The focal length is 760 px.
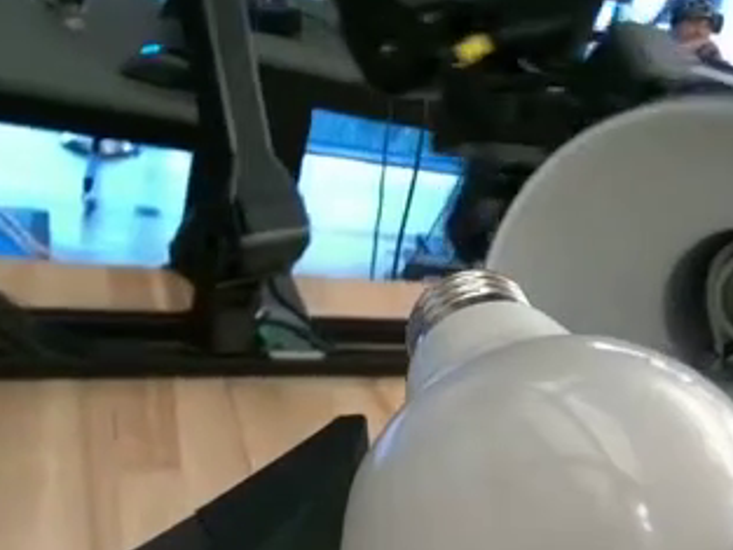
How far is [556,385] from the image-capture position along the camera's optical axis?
0.081 metres

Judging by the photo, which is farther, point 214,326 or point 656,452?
point 214,326

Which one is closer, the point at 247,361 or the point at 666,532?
the point at 666,532

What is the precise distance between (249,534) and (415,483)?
1.8 centimetres

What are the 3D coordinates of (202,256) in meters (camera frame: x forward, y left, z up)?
(0.610, 0.121, 0.013)

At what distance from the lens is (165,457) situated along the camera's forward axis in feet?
1.845

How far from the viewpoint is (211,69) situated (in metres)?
0.580

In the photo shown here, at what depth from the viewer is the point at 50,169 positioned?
2.771m

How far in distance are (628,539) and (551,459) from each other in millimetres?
11

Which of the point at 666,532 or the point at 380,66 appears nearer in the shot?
the point at 666,532

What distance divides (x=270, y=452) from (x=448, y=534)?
52.9cm

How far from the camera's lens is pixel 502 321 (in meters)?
0.119

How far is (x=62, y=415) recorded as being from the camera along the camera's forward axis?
0.585 metres

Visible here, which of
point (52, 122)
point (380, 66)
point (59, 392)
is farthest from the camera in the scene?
point (52, 122)

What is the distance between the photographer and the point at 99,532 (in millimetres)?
492

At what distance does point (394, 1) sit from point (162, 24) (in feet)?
2.657

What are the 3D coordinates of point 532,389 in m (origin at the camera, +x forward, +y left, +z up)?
(0.081, -0.018, -0.013)

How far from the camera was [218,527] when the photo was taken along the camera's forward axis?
0.074m

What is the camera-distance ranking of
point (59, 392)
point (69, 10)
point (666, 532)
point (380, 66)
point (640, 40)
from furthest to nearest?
point (69, 10) > point (59, 392) > point (380, 66) > point (640, 40) > point (666, 532)

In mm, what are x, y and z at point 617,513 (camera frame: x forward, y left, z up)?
(72, -25, -24)

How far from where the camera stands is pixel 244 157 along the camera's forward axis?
593 millimetres

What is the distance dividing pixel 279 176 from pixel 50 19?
604mm
